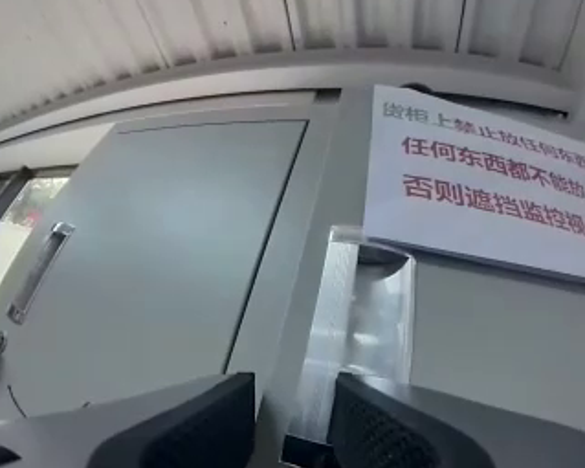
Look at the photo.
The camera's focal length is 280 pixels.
> quick check: the chrome handle near 358,307 or point 204,79 closer to cam? Reply in plain English.
I'd say the chrome handle near 358,307.
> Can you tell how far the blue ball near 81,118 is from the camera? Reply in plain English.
I don't see the blue ball anywhere in the frame.
